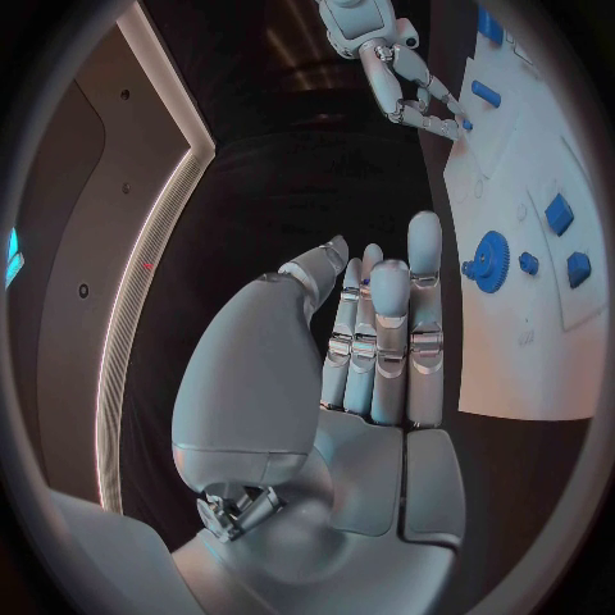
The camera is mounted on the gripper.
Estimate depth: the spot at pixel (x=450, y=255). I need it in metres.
About 0.254 metres.
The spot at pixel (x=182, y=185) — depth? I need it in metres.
The spot at pixel (x=182, y=185) sits about 1.067 metres away.
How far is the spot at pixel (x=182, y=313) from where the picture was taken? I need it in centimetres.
I'd say 80.2 centimetres.
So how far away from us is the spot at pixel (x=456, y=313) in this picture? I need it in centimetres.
About 22.2 centimetres from the camera.
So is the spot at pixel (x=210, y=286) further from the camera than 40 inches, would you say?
no
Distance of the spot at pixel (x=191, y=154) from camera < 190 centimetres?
yes
